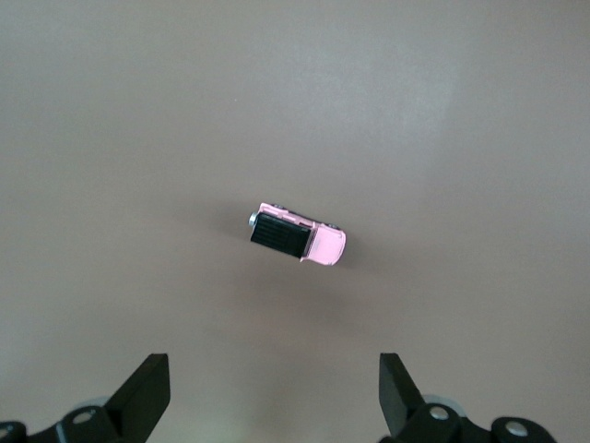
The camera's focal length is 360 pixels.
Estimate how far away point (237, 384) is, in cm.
56.7
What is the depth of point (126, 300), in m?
0.56
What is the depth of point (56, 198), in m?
0.53
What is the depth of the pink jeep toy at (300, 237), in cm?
47.8
